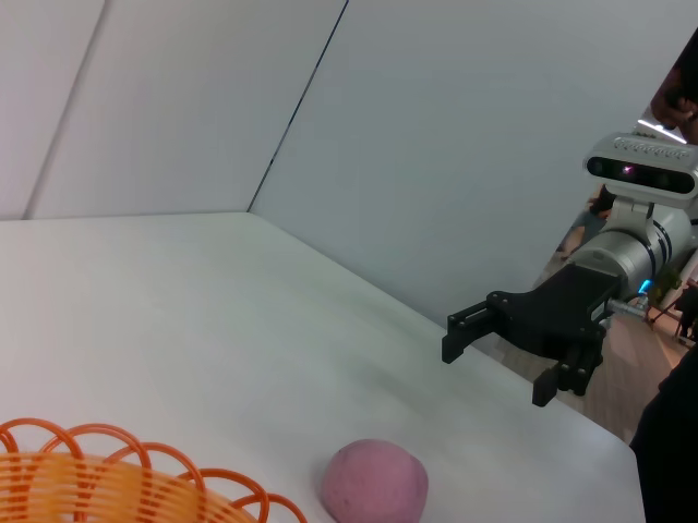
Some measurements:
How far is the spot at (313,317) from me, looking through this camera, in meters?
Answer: That's 0.685 meters.
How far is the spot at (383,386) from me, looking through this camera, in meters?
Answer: That's 0.608 meters.
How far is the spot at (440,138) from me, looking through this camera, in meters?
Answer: That's 0.851 meters.
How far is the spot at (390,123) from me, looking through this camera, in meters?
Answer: That's 0.870 meters.
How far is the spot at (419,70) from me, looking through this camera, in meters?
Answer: That's 0.849 meters.
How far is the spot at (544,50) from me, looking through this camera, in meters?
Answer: That's 0.796 meters.
